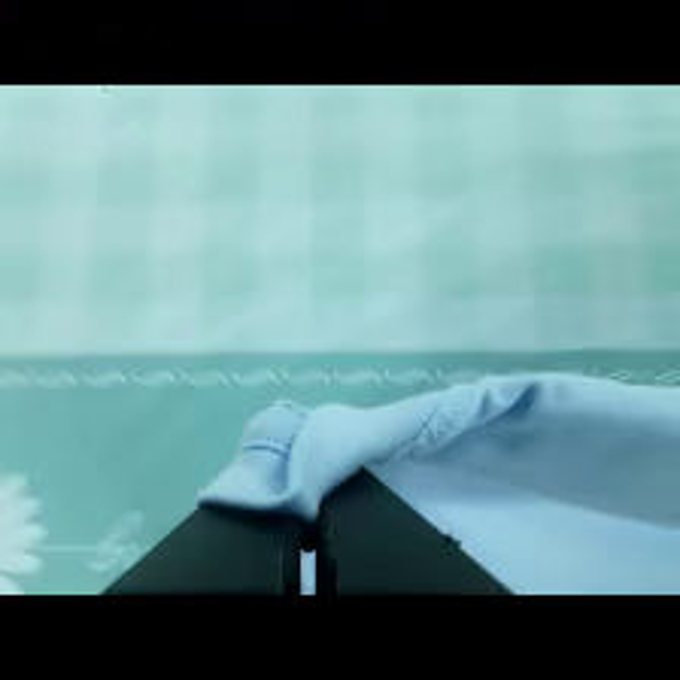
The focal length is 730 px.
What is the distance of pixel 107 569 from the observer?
482 millimetres

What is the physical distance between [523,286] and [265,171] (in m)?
0.20

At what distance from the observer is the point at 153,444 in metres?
0.50

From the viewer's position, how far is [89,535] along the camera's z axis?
48.5 cm

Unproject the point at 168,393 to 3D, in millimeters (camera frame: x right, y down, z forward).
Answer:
(-102, 28, 503)

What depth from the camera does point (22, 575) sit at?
0.48 meters

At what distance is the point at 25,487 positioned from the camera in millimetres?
496

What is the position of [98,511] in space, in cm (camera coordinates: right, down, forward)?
(-14.6, 10.7, 48.7)

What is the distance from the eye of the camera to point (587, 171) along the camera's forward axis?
0.53 metres

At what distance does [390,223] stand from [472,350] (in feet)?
0.36

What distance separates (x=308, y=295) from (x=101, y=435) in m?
0.17

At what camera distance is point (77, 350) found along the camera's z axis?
0.51m

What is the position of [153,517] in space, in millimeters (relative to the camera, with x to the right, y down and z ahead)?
(-109, 111, 487)

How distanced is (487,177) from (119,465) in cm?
33.2

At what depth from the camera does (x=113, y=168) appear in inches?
21.46

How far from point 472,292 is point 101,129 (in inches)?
11.93

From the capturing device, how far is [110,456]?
49.3cm

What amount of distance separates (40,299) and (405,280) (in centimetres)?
26.1
